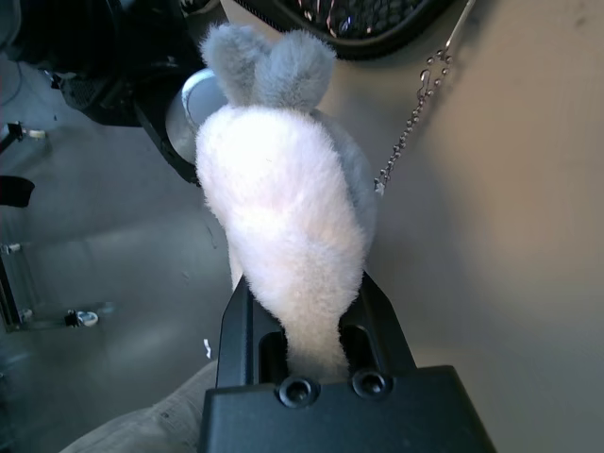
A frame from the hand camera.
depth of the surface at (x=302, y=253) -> The surface at (x=302, y=253) sits about 3.0 in away.
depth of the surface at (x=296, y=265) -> The surface at (x=296, y=265) sits about 3.1 in away.
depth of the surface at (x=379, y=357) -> The surface at (x=379, y=357) sits about 3.0 in away.
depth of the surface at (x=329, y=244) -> The surface at (x=329, y=244) sits about 3.1 in away.
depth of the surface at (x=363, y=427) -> The surface at (x=363, y=427) sits about 2.1 in away.
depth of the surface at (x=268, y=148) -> The surface at (x=268, y=148) sits about 2.9 in away.
